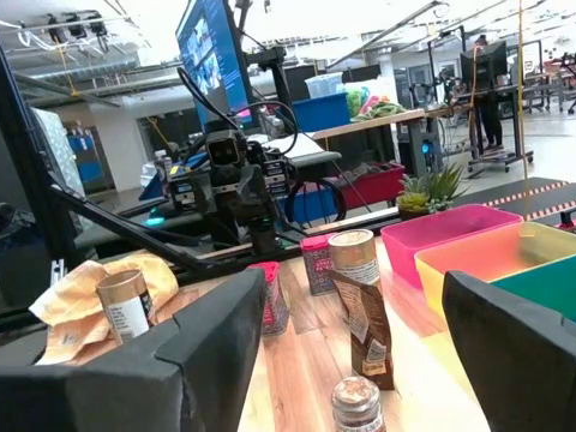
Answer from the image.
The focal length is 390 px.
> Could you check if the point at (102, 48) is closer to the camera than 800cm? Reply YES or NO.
YES
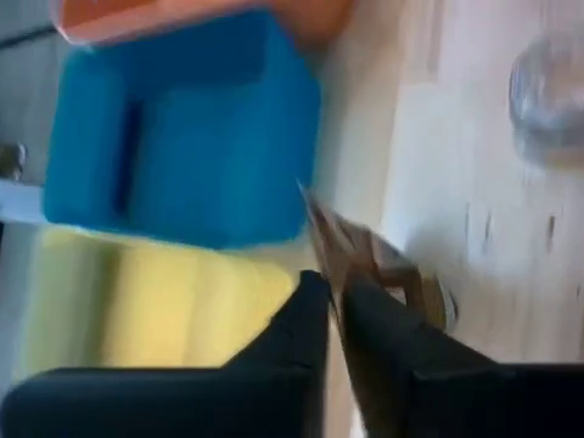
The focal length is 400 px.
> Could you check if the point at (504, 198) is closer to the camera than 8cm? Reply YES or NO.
NO
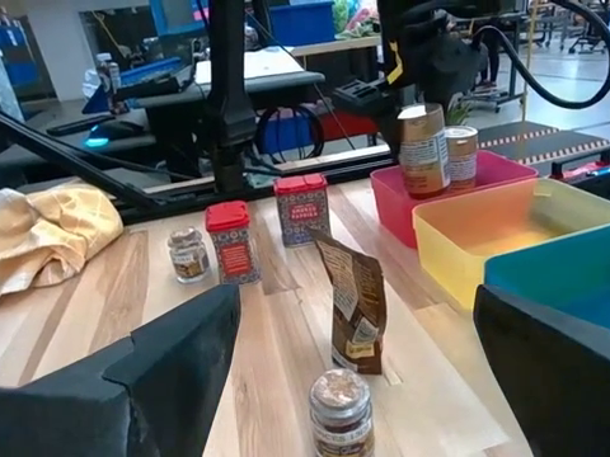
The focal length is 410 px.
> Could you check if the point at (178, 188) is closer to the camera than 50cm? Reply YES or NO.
NO
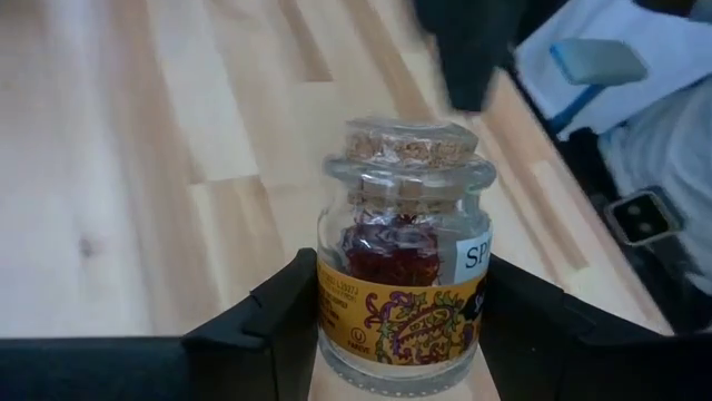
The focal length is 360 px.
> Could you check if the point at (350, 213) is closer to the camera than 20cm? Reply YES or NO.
YES
